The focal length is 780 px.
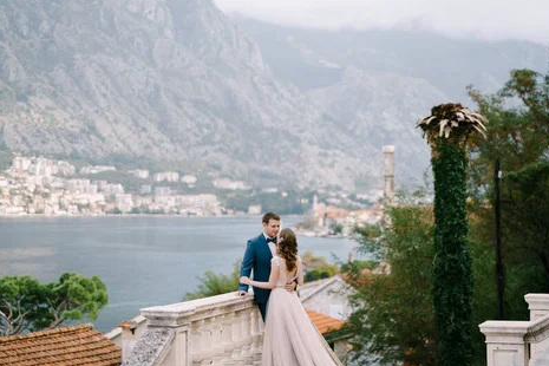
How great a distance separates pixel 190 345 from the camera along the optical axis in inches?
288

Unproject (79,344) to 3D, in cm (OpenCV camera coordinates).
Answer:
(-655, 541, 2632)

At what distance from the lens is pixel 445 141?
20.6m

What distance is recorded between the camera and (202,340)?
300 inches

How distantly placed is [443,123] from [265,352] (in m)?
13.0

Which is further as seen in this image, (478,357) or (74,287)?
(74,287)

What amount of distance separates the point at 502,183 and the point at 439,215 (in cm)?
695

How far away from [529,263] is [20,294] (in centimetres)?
3974

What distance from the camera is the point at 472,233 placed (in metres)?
28.5

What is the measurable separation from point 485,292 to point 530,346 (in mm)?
20310

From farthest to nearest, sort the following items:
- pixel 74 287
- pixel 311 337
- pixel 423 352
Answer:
pixel 74 287 > pixel 423 352 > pixel 311 337

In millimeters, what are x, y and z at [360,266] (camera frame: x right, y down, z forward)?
(3410, 3293, 30921)

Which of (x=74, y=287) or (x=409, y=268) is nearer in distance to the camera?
(x=409, y=268)

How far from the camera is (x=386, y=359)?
2825 cm

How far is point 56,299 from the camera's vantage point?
5770 centimetres

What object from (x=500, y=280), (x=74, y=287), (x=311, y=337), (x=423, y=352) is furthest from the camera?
(x=74, y=287)

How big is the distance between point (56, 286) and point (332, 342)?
32036 mm

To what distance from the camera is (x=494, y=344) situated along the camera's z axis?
705 centimetres

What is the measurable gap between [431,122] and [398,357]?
10844 millimetres

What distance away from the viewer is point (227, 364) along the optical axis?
8069 millimetres

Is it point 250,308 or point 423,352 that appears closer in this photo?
point 250,308

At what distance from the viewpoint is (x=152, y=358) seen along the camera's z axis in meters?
6.78

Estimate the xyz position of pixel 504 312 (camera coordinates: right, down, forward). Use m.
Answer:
(7.71, 4.33, 26.18)
